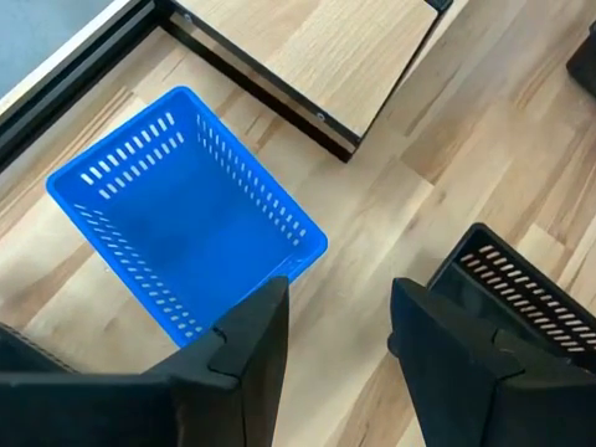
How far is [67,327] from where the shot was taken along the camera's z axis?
29.6 cm

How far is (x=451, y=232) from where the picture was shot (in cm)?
34.0

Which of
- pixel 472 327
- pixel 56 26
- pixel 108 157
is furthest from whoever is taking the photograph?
pixel 56 26

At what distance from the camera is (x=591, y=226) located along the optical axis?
354mm

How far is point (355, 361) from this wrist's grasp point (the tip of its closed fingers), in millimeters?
220

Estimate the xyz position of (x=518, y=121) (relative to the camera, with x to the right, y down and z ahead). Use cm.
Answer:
(20.9, -9.7, 37.2)

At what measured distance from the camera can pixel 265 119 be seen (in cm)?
34.8

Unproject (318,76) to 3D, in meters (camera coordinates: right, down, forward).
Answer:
(0.016, -0.113, 0.310)

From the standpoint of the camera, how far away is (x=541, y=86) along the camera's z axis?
1.259 ft

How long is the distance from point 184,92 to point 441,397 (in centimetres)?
26.4

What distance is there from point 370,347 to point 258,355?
265 millimetres

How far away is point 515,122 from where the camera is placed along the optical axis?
372 mm

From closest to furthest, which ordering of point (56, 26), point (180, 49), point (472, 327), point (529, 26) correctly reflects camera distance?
point (472, 327) → point (180, 49) → point (529, 26) → point (56, 26)

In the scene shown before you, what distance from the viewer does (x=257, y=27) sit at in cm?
31.4

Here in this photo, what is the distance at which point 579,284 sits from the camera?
13.38 inches

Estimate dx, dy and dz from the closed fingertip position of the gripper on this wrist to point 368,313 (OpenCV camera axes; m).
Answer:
(0.042, 0.052, 0.209)

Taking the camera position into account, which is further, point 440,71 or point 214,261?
point 440,71

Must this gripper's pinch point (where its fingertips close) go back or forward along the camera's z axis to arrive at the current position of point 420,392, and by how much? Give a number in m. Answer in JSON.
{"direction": "back", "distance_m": 0.024}

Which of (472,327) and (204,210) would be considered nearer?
(472,327)

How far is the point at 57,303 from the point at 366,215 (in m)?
0.247

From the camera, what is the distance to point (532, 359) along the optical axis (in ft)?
0.203

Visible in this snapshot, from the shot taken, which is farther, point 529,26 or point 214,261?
point 529,26

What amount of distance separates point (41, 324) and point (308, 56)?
0.926ft

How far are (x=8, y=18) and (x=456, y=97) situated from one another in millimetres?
1513

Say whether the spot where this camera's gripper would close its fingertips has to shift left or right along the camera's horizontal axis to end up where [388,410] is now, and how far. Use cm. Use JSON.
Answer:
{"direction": "right", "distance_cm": 5.5}

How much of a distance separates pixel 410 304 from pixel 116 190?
28.0cm

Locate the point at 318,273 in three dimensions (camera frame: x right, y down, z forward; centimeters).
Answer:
(1.7, 4.0, 32.1)
